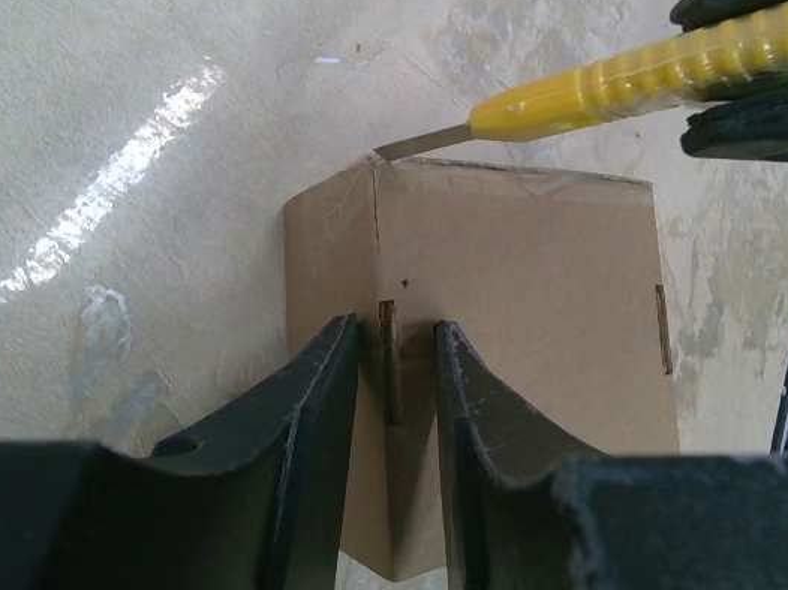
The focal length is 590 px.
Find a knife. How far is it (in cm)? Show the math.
Location: (613, 87)
Edges: (634, 49), (653, 111)
Apparent span = √((653 − 634)² + (111 − 49)²) = 65 px
Physical span ≈ 1.0 cm
Depth = focal length × physical span ÷ apparent span = 590 × 1.0 ÷ 65 = 9.1 cm
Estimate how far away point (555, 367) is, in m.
0.170
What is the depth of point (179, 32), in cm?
18.3
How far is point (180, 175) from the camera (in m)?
0.177
